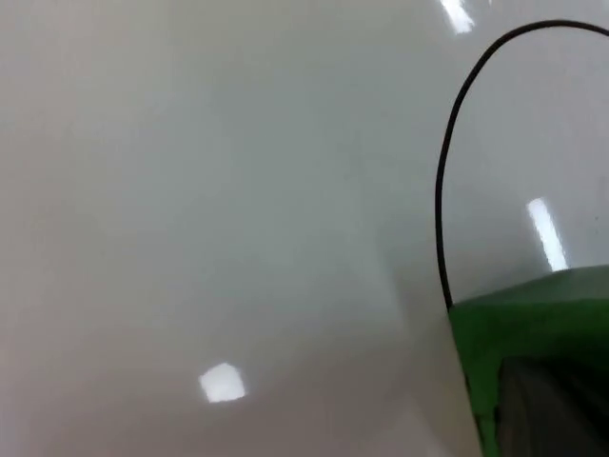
> Determine whether the spot at pixel (489, 402) or the spot at pixel (562, 176) is closer to the camera.
A. the spot at pixel (562, 176) B. the spot at pixel (489, 402)
B.
> the depth at the spot at pixel (37, 240)?
A. 22 centimeters B. 12 centimeters
B.
> 6 centimeters: is the spot at pixel (44, 175) farther than that from the camera?
A. Yes B. No
A.
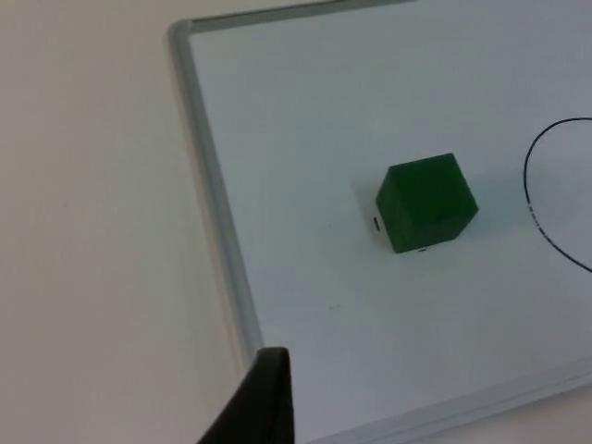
> the depth at the spot at pixel (511, 137)?
A. 26 centimeters B. 48 centimeters C. 90 centimeters
B.
> 72 centimeters: is the spot at pixel (317, 397) farther than that from the camera?
A. Yes B. No
B.
